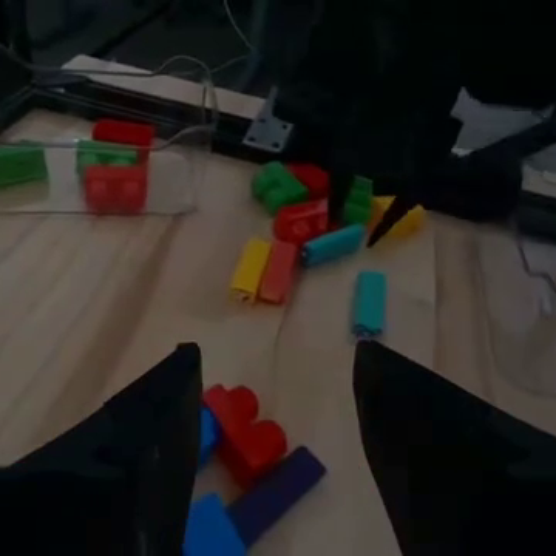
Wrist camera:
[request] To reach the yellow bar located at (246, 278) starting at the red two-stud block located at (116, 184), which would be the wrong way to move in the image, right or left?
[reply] Left
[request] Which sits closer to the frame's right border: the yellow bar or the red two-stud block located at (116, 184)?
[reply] The yellow bar
